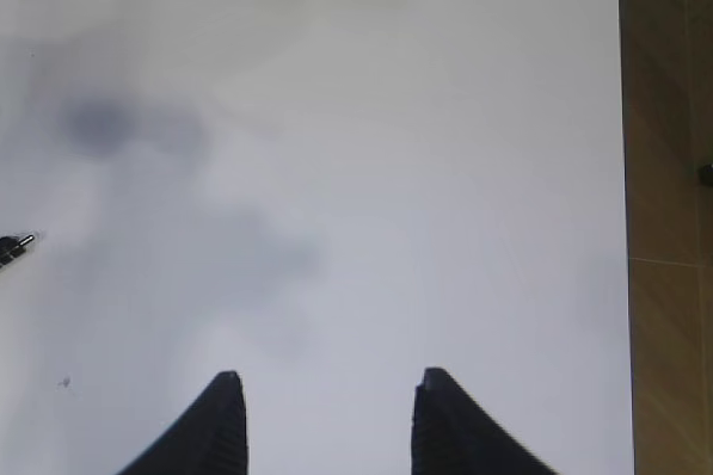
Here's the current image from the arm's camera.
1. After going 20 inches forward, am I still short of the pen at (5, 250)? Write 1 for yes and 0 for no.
0
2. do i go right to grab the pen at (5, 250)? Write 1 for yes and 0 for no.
0
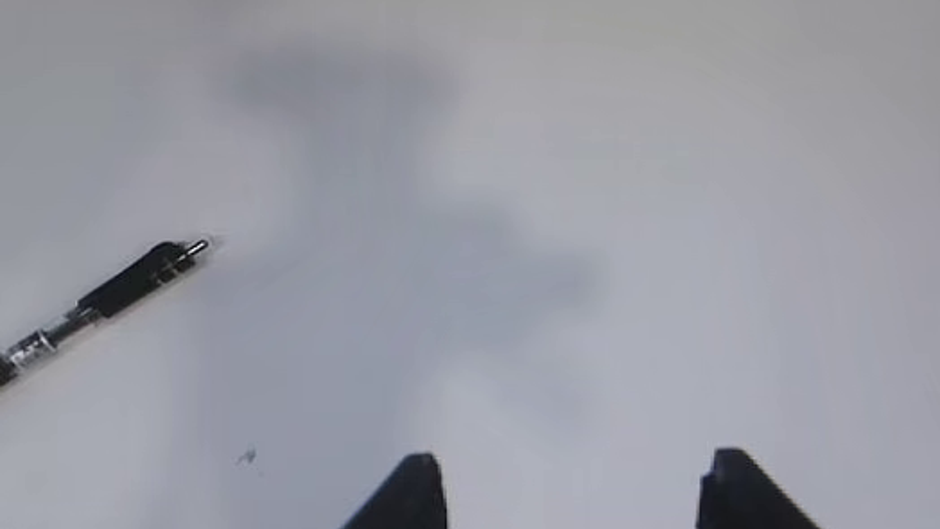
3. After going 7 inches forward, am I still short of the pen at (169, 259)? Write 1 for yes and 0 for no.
1
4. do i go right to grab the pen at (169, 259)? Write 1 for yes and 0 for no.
0
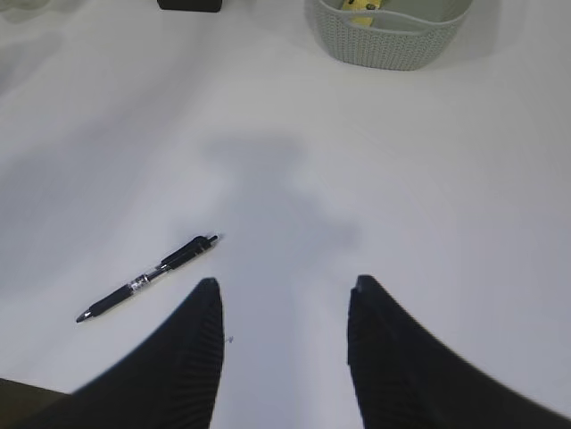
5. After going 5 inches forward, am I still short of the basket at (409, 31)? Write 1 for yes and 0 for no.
1
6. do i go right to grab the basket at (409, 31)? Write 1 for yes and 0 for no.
1
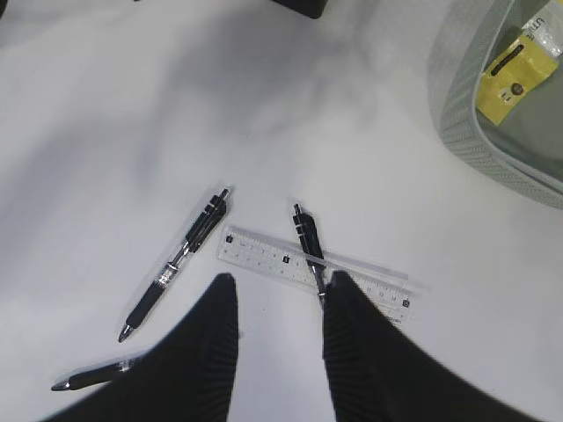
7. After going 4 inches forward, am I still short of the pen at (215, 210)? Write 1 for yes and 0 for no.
1
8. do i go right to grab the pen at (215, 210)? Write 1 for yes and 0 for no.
0
